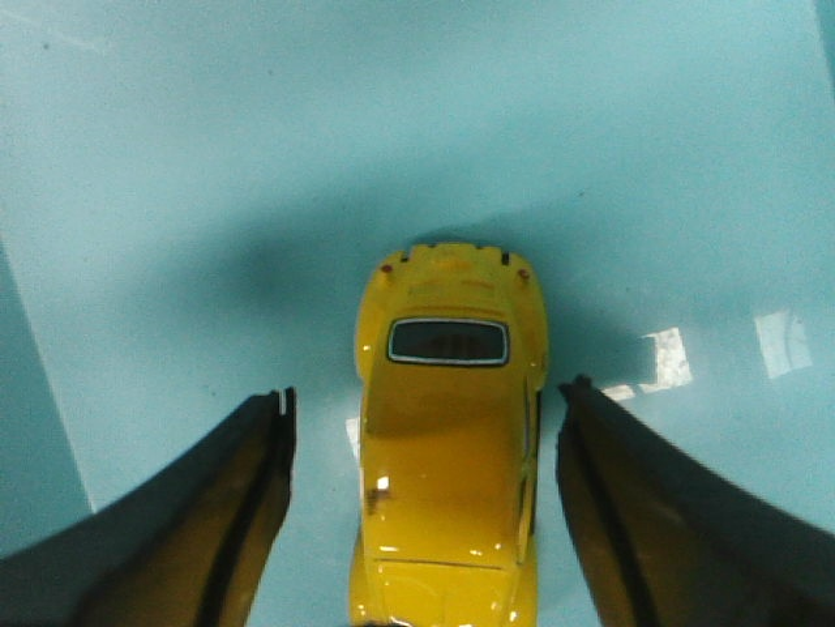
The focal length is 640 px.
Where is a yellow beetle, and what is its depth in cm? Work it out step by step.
Location: (450, 325)
Opposite edges: (360, 433), (538, 437)
Span in pixels = √((538 − 360)² + (437 − 433)²) = 178 px
Physical span ≈ 3.9 cm
Depth = focal length × physical span ÷ span in pixels = 640 × 3.9 ÷ 178 = 14.0 cm
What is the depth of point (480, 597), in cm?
13.4
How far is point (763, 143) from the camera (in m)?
0.159
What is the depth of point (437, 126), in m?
0.167
